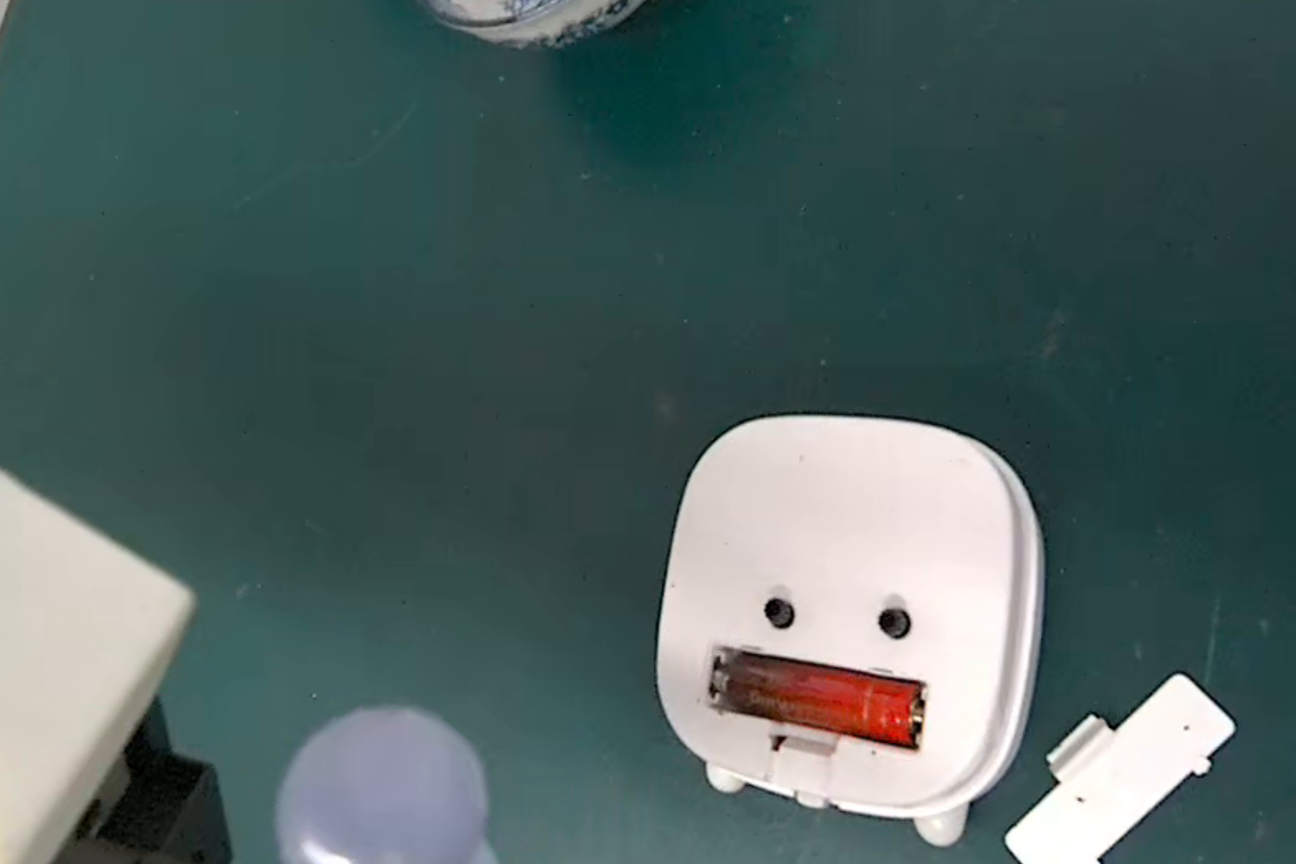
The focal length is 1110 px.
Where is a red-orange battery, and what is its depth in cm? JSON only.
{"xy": [780, 691], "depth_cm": 28.2}
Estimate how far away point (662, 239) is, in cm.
37.4
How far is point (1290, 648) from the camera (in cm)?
26.2
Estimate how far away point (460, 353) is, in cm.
40.7
